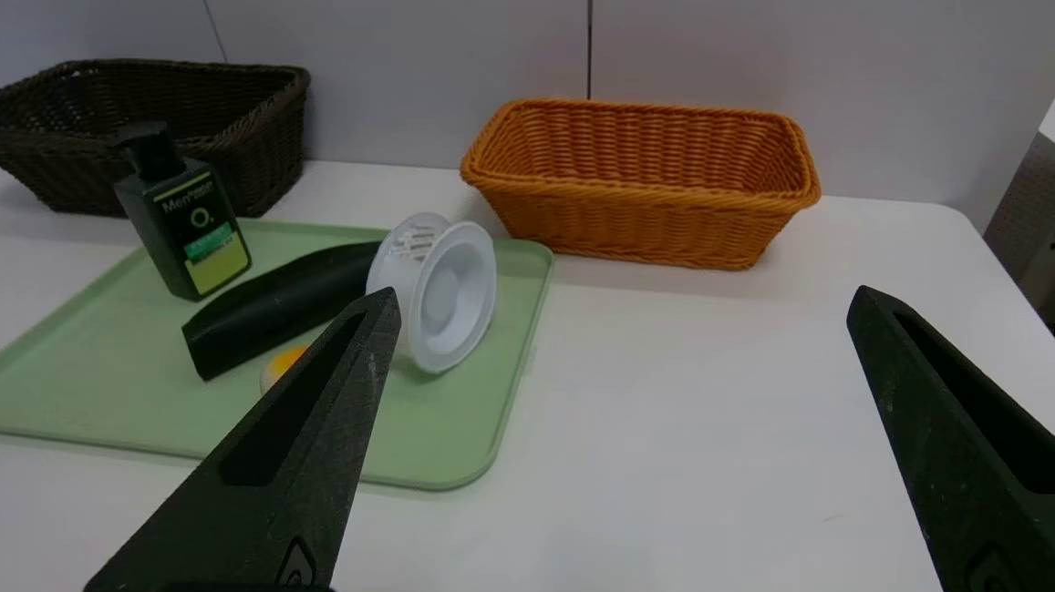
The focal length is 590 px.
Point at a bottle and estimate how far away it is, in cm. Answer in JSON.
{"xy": [170, 194], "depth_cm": 43.8}
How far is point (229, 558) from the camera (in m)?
0.062
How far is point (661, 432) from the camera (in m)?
0.385
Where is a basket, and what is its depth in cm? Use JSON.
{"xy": [600, 189], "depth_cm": 45.7}
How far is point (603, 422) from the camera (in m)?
0.392
